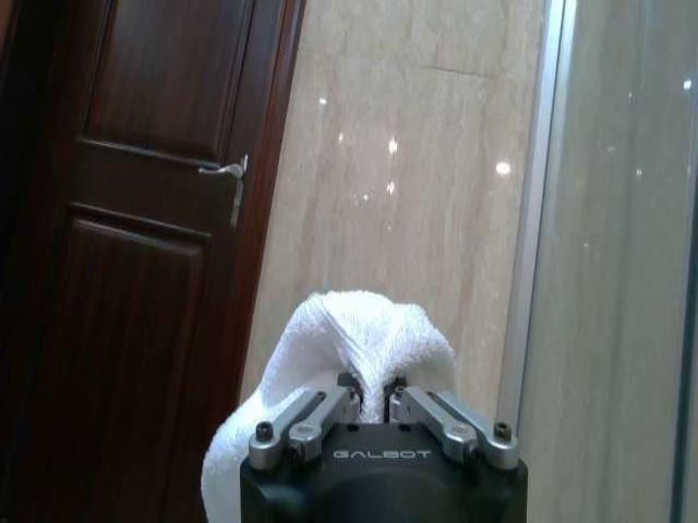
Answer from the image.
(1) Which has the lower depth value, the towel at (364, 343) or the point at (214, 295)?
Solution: The towel at (364, 343).
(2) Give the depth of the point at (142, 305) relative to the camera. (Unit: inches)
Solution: Around 33.9 inches.
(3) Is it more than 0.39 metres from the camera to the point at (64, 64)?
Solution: Yes.
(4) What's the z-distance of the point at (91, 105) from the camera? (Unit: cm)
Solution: Around 93.1 centimetres.
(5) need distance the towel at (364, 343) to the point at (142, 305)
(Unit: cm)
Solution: Around 84.0 centimetres.
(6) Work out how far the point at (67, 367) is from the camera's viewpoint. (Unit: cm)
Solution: Around 87.4 centimetres.
